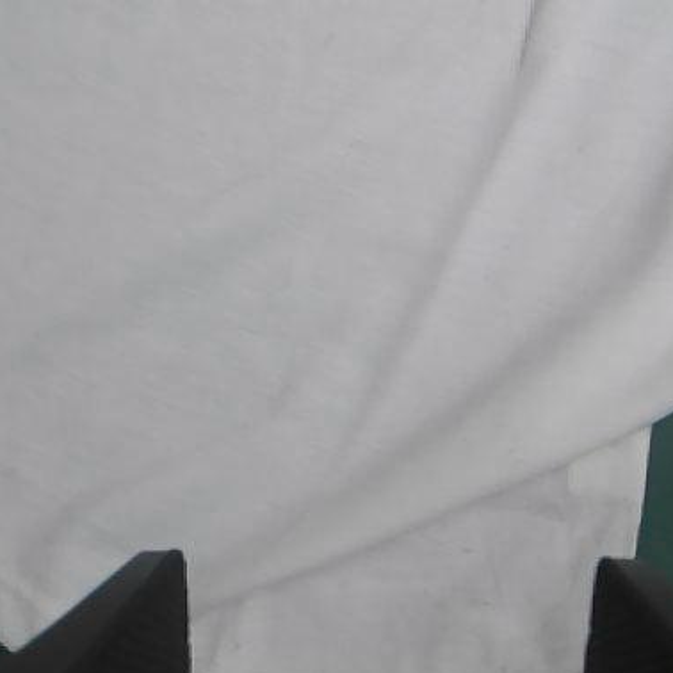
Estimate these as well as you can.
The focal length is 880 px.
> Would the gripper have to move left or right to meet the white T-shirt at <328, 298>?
Left, as far as I can tell.
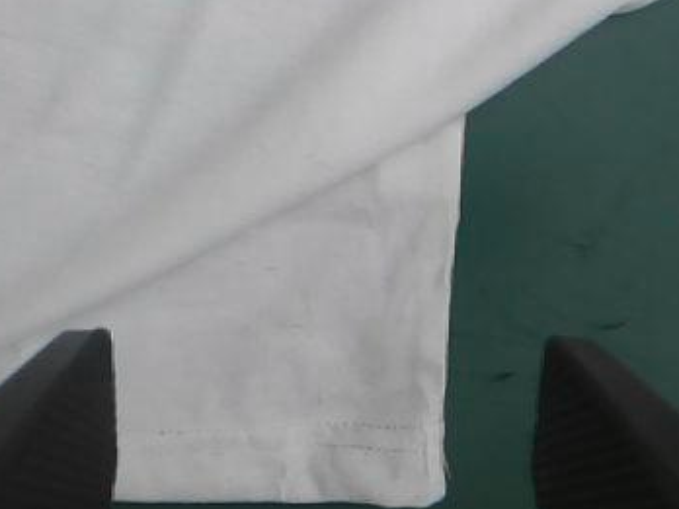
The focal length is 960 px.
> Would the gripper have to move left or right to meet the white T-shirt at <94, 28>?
Left, as far as I can tell.
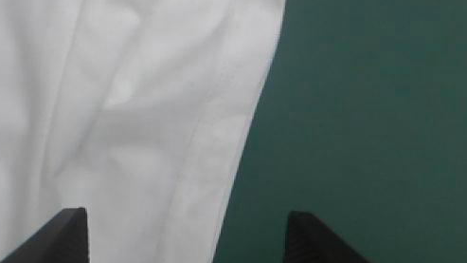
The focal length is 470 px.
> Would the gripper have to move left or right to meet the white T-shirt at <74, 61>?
Left, as far as I can tell.
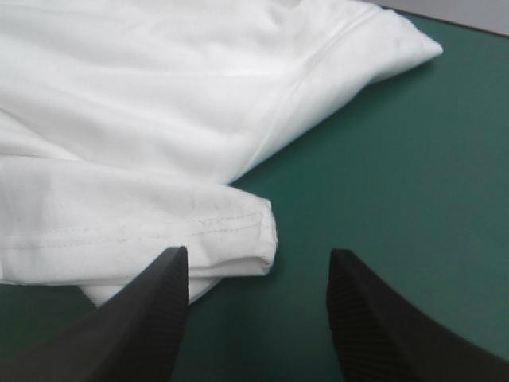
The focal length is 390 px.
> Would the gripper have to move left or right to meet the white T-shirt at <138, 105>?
Left, as far as I can tell.
